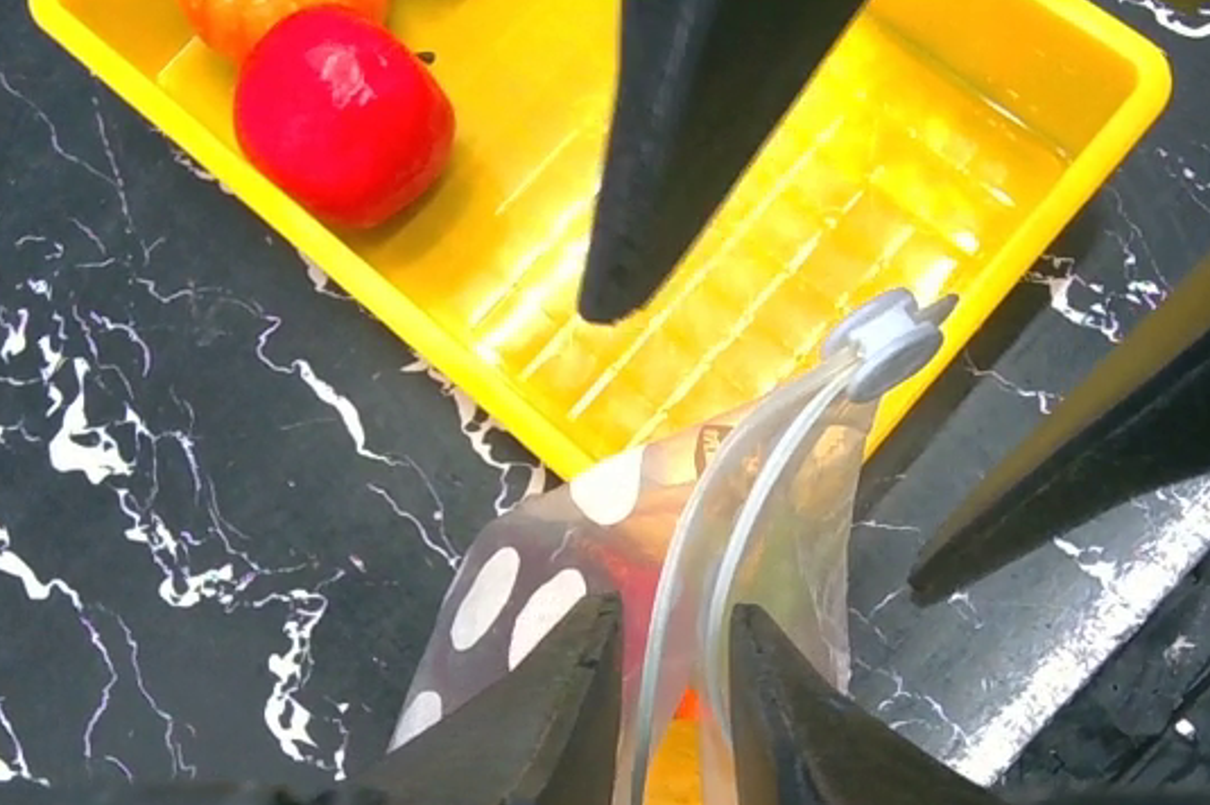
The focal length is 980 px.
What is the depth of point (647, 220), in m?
0.12
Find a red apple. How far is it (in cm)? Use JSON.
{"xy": [347, 118], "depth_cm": 35.0}
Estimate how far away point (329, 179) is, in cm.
35.7
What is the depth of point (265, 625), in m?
0.39
